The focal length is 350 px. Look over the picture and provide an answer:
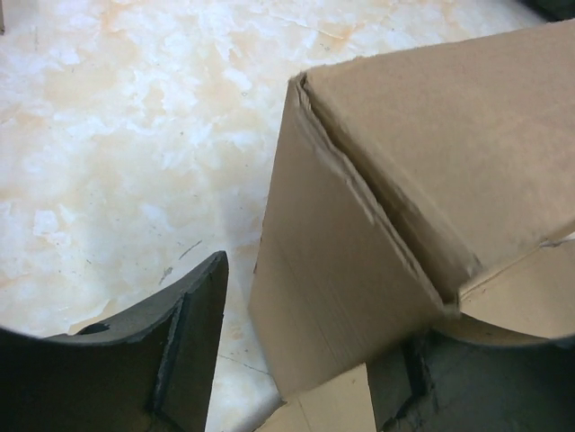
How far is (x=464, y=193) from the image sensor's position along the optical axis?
0.074 metres

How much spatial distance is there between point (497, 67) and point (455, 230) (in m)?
0.061

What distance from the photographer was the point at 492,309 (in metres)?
0.276

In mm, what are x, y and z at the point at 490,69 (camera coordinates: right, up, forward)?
(56, 41, 98)

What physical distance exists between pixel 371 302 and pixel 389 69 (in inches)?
2.43

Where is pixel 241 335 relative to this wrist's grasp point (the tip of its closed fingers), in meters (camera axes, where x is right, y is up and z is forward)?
(-0.034, -0.059, 0.081)

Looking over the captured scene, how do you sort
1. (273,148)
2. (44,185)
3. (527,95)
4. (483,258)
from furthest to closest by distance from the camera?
(273,148)
(44,185)
(527,95)
(483,258)

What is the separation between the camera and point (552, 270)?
30.1 cm

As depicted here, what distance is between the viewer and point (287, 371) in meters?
0.191

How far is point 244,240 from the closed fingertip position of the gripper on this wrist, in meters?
0.108

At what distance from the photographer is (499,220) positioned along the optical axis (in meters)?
0.071

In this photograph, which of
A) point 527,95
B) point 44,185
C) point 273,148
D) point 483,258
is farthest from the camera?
point 273,148

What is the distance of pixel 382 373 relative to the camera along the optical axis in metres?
0.102

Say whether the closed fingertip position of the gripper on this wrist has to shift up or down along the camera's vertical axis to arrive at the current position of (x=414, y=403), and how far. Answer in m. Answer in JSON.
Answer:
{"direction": "down", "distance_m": 0.022}

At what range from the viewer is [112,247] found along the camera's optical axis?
8.94 inches

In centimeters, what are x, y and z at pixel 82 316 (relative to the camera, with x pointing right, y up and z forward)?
(-12.7, -6.0, 21.0)

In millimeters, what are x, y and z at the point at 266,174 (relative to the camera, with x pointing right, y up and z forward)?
(-20, 33, 272)

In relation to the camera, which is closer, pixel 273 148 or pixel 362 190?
pixel 362 190

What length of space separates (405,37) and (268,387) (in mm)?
353

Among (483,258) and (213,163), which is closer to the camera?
(483,258)

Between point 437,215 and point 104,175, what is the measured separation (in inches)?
9.19

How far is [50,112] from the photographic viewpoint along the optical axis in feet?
0.800

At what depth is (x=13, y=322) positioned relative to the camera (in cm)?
20.1

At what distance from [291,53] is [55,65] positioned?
18.8 cm

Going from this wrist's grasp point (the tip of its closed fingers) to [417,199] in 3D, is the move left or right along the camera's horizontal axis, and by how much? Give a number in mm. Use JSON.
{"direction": "right", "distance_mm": 25}

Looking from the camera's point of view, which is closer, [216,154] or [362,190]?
[362,190]
